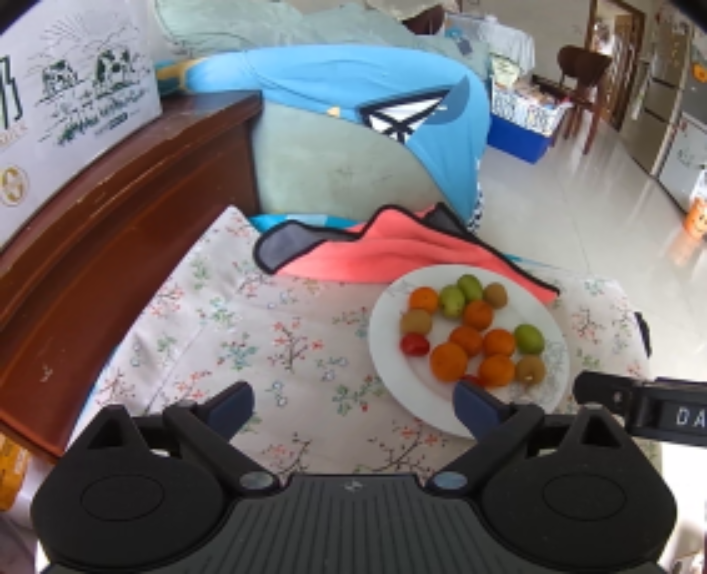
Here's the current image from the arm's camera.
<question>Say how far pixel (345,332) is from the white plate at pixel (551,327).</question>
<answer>22cm</answer>
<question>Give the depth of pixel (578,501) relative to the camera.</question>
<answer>4cm</answer>
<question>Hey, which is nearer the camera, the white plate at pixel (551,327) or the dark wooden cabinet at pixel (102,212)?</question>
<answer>the dark wooden cabinet</answer>
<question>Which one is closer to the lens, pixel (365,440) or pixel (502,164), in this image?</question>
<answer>pixel (365,440)</answer>
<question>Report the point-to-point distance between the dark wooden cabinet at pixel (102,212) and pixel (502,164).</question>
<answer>166cm</answer>
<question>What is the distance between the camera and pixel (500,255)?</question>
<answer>37cm</answer>
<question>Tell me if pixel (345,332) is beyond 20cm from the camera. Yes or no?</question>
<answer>yes</answer>
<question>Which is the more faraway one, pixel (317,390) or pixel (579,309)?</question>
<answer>pixel (579,309)</answer>
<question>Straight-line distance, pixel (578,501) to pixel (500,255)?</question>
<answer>36cm</answer>
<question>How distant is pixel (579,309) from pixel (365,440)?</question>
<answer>31cm</answer>
